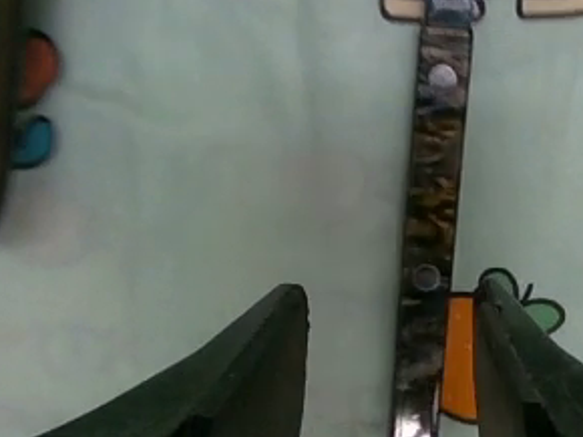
Relative to the camera, the surface at column 133, row 184 sits at a depth of 20.8 centimeters.
Seen from the camera, of the surface at column 95, row 423 and the surface at column 264, row 123 the further one is the surface at column 264, row 123.
Seen from the camera, the surface at column 254, row 240 lies at a depth of 20.3 centimeters.
From the viewpoint of this photo, the surface at column 53, row 131 is 21.1 centimeters away.
The estimated depth of the surface at column 397, row 329 from the camera is 19.8 centimeters.
